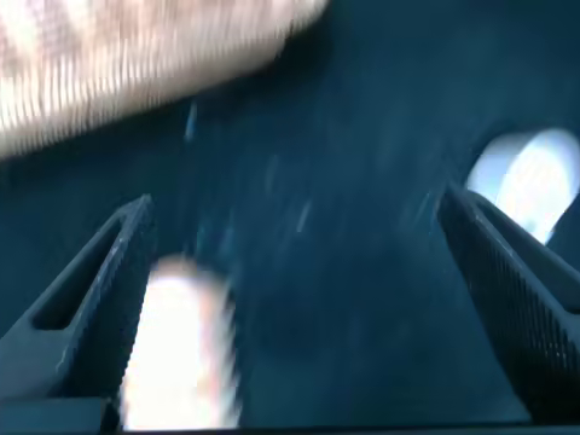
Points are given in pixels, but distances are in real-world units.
As the crow flies, the point at <141, 225> to the point at <5, 273> is 6 in.
The point at <141, 225> and the point at <228, 108> differ in depth, and the closer of them is the point at <141, 225>.
Checking the point at <505, 344> against the point at <433, 305>, the one with less depth is the point at <505, 344>.
